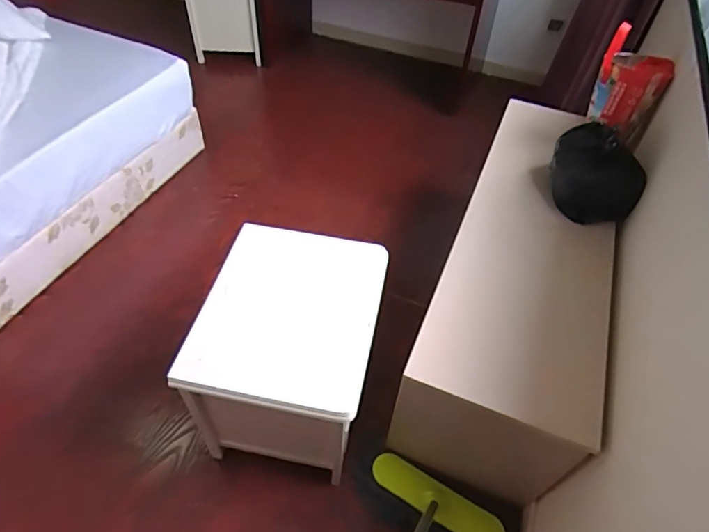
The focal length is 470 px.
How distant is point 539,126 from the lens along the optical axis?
1.521 metres

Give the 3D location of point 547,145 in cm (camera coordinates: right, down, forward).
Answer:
(60.8, -38.0, 148.9)

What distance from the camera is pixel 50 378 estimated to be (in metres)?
1.545

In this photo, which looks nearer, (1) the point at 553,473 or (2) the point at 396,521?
(1) the point at 553,473

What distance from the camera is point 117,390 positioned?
4.915ft

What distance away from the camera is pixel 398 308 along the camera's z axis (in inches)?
71.78

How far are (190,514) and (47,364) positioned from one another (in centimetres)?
74.1

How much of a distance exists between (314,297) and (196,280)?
2.533 feet

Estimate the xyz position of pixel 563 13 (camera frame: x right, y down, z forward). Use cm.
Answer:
(97.7, -117.7, 220.7)

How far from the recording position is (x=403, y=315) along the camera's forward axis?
181.2 cm

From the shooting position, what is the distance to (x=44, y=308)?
1631 millimetres

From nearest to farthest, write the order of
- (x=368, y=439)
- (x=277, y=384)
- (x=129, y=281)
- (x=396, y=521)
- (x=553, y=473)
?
(x=277, y=384)
(x=553, y=473)
(x=396, y=521)
(x=368, y=439)
(x=129, y=281)

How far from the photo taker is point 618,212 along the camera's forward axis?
1.296 metres

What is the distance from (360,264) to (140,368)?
82.6cm

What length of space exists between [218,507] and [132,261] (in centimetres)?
100.9

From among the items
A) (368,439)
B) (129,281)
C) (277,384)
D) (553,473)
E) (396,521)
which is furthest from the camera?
(129,281)

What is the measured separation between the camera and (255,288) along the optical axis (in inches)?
44.86

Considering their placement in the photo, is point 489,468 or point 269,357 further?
point 489,468

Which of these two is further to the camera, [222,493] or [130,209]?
[130,209]

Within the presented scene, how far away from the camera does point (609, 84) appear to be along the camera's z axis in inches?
52.73

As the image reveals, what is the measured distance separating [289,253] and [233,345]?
11.16 inches

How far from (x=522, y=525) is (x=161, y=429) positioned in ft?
3.385

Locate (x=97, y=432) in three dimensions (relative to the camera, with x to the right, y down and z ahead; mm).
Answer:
(-787, 511, 1460)
